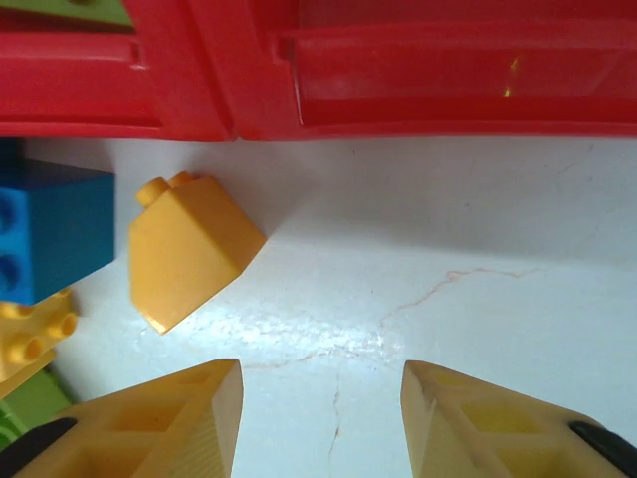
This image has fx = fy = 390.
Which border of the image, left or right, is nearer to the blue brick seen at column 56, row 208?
Left
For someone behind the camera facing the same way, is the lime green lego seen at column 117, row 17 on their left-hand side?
Yes
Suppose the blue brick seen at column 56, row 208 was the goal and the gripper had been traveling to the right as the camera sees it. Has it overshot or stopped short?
Overshot
